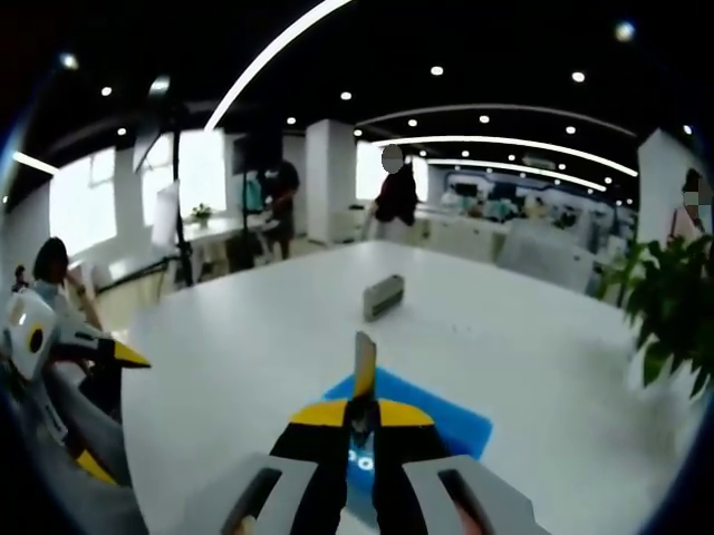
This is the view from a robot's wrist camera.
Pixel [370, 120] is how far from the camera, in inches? 138.0 in
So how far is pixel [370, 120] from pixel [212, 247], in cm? 334.0 cm
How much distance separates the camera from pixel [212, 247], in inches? 101.0 in
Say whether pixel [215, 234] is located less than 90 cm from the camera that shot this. No
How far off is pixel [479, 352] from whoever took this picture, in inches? 14.8 in
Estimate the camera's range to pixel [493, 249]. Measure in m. 2.259 m
